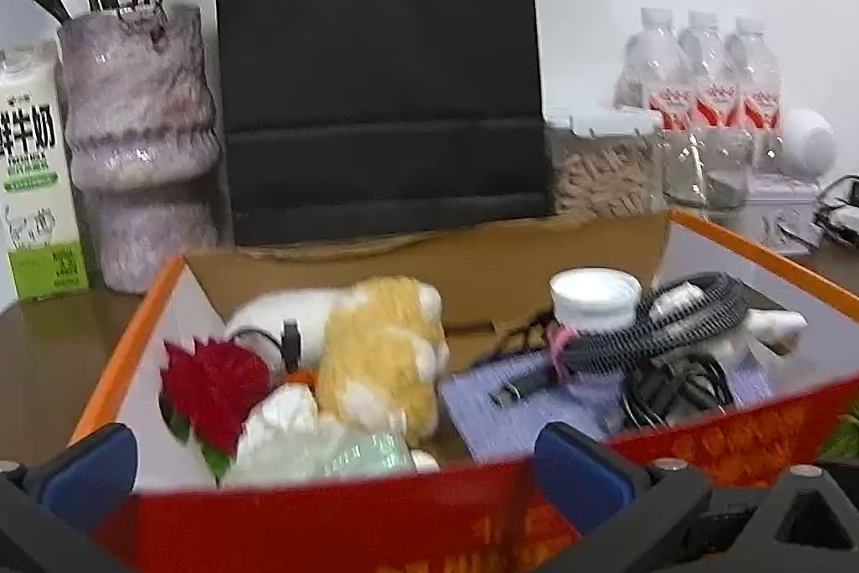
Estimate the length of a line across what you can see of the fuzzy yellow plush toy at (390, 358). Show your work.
Real span: about 5.7 cm
Edges: (323, 348), (444, 367)
Span in pixels = sqrt((444 - 323)^2 + (367 - 348)^2) = 122 px
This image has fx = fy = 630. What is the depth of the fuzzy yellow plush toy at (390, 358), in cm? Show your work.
Depth = focal length * real span / span in pixels = 630 * 5.7 / 122 = 29.4 cm
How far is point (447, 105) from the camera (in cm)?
47.7
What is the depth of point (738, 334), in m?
0.210
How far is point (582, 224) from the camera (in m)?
0.379
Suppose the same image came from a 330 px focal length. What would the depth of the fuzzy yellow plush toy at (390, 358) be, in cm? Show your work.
Depth = focal length * real span / span in pixels = 330 * 5.7 / 122 = 15.4 cm
